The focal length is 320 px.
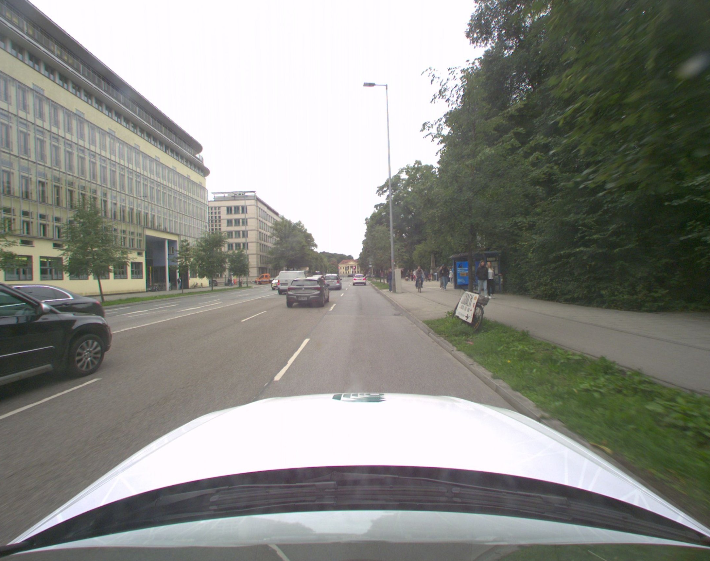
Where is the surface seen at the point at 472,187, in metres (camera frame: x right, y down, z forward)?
(2.75, -2.15, 7.39)

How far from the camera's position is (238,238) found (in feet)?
261

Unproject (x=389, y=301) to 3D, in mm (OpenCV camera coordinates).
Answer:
(1806, 1120, 16970)

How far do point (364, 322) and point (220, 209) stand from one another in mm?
79610

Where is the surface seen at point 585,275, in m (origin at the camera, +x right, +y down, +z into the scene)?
(7.83, -0.15, 10.84)

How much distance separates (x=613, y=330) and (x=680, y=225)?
17.5 feet

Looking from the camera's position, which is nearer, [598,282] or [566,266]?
[598,282]

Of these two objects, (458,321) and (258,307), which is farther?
(258,307)

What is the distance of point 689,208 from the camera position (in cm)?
864

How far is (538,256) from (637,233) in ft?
13.2

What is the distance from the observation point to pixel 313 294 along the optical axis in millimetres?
14146

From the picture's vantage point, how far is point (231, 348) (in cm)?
663

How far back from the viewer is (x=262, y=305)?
1583cm

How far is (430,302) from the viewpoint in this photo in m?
14.0

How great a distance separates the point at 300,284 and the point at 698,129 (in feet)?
43.0

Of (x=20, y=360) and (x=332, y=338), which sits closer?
(x=20, y=360)

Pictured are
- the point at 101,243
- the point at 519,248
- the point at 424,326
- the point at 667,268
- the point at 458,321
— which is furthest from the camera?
the point at 101,243

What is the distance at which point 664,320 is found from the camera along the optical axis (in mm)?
7338

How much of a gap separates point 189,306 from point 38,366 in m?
13.8

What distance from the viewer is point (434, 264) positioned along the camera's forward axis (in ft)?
158

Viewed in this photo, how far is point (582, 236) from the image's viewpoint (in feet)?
37.2

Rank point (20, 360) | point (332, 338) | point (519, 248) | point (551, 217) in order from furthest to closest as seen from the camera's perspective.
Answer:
point (519, 248) > point (551, 217) > point (332, 338) > point (20, 360)

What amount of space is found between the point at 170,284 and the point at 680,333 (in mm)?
48309
